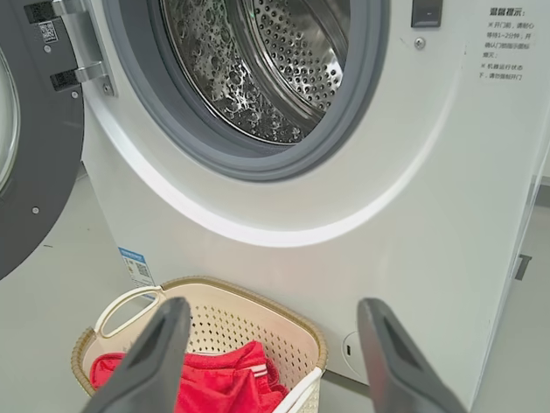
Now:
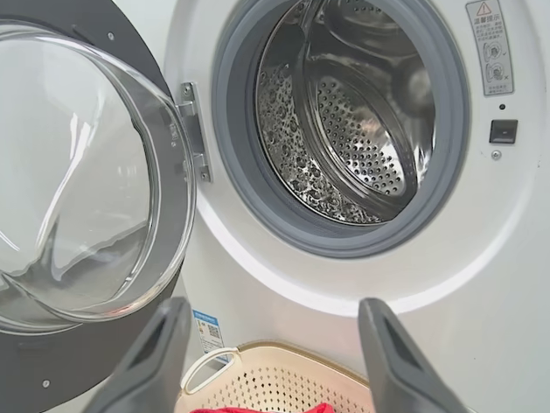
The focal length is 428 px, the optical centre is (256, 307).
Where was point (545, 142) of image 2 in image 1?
[473, 21]
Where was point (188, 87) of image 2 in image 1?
out of view
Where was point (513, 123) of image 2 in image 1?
[438, 1]
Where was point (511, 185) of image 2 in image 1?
[437, 81]
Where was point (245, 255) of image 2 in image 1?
[163, 183]
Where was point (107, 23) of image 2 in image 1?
out of view
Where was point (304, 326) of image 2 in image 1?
[231, 261]
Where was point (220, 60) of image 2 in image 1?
out of view
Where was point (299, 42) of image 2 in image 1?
out of view
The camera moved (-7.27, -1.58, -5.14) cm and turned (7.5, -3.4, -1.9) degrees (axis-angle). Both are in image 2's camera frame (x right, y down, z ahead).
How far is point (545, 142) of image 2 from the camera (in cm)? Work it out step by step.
Same point in image 1: (473, 21)
Lens distortion: too large to triangulate
Estimated depth ≈ 36.9 cm
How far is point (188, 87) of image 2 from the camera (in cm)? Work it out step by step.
Same point in image 1: out of view, so can't triangulate
Estimated depth ≈ 57.1 cm
